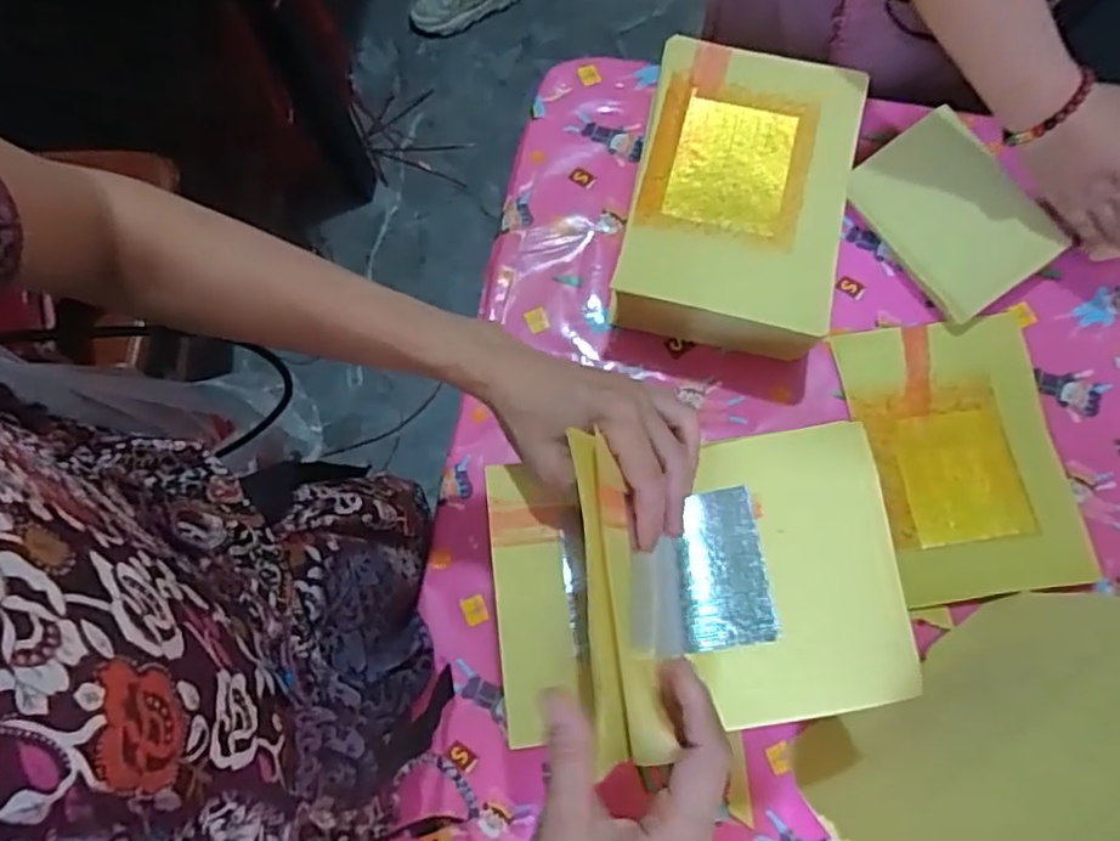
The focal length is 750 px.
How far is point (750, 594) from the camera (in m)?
0.363
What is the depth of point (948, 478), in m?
0.615
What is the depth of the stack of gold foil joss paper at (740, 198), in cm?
62.7
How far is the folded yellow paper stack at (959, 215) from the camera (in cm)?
64.5
